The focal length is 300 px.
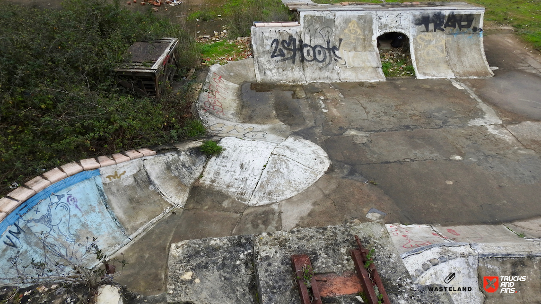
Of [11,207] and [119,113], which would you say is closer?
[11,207]

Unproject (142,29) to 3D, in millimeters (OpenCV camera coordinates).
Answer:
(-3577, -3412, 8289)

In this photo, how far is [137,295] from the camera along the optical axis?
274 centimetres

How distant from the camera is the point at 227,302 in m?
2.56

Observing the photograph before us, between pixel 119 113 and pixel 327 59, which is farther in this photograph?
pixel 327 59

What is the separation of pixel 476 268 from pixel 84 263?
18.7 ft

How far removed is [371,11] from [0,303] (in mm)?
11597

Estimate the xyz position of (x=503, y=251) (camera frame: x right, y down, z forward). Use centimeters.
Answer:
(321, 138, 409)

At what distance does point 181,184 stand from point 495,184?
6.33 meters

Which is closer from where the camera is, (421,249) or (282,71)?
(421,249)

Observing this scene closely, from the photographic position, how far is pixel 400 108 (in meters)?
8.43

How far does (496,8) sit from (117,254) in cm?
1910

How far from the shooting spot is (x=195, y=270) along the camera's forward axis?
2.77 m

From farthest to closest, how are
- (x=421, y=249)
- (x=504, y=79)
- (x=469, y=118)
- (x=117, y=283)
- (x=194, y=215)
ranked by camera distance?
(x=504, y=79), (x=469, y=118), (x=194, y=215), (x=421, y=249), (x=117, y=283)

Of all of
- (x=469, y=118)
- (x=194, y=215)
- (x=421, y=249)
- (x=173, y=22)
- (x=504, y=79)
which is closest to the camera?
(x=421, y=249)

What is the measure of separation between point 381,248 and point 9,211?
4.76m

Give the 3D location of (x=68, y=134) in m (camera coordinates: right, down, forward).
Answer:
(-3.44, -0.31, 5.06)

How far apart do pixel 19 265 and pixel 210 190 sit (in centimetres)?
301

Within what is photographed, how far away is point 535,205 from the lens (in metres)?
5.63

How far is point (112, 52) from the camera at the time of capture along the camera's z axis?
6884 mm

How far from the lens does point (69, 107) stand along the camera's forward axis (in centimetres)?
527

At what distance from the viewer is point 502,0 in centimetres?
1581

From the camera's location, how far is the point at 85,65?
6.03 metres
